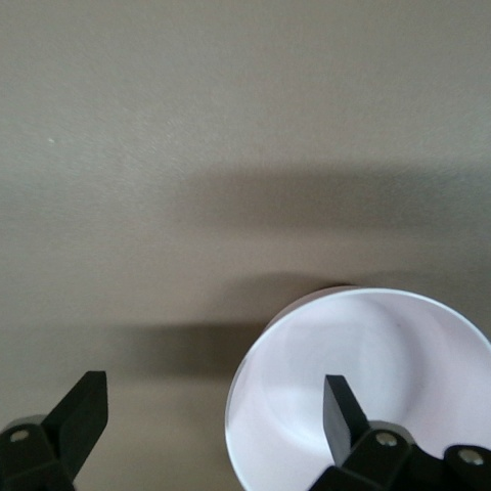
The distance separating the white bowl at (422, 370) from the fingertips is 11.0 cm.
